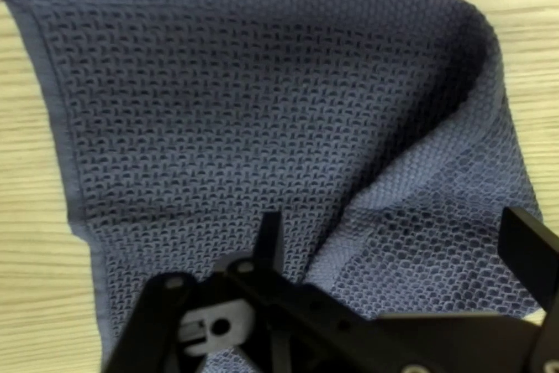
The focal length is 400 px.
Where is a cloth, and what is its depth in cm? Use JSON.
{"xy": [249, 99], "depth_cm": 16.5}
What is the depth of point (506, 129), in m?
0.162
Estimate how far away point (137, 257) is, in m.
0.199
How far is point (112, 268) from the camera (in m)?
0.208
